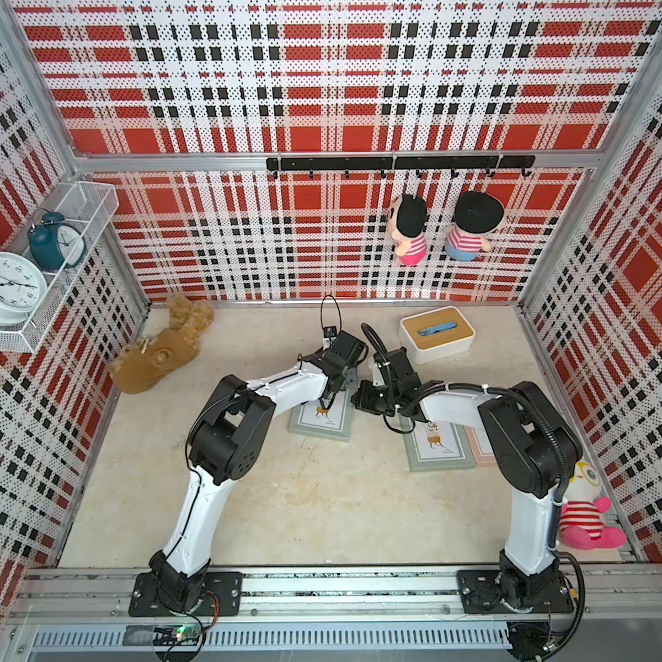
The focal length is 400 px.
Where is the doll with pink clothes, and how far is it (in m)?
(406, 227), 0.951 m
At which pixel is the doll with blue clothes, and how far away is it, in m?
(467, 235), 0.990 m
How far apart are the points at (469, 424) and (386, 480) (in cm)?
33.1
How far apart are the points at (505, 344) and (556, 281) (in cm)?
23.3
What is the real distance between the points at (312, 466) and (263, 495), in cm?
12.1
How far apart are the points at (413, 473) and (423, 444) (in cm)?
7.3
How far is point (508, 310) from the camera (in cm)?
123.0
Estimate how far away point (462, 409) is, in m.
0.632
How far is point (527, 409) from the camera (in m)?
0.585
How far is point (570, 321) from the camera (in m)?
1.072
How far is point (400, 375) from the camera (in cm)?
80.6
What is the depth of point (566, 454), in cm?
53.0
